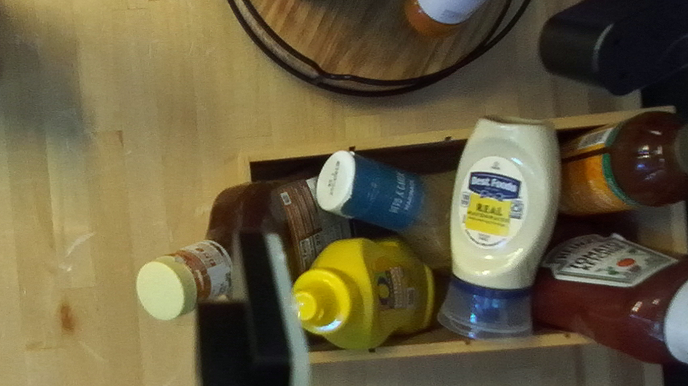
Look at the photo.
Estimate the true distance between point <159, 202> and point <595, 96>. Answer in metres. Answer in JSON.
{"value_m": 0.354}

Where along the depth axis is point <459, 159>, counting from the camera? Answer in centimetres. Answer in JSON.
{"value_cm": 59.6}

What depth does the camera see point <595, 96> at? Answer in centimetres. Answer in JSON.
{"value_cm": 72.2}

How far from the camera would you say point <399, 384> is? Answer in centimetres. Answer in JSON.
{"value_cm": 65.6}

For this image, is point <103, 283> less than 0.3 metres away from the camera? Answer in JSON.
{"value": false}

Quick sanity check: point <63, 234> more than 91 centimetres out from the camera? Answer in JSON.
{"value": false}

